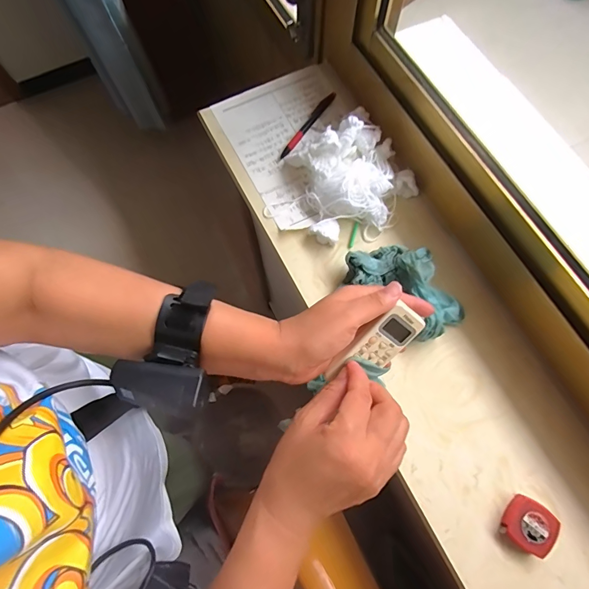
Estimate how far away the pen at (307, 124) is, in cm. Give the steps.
Edge pixels: (334, 92), (279, 158)
Real size across the line of sight ≈ 12.8 cm
Size in the image = √((334 − 279)² + (158 − 92)²) = 86 px
Focal length ≈ 370 px
Distance from the camera = focal length × real size / size in the image = 370 × 12.8 / 86 = 55.1 cm
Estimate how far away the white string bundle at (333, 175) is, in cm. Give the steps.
Edge pixels: (285, 230), (389, 138)
Real size across the line of sight ≈ 18.1 cm
Size in the image = √((389 − 285)² + (230 − 138)²) = 139 px
Distance from the camera = focal length × real size / size in the image = 370 × 18.1 / 139 = 48.2 cm
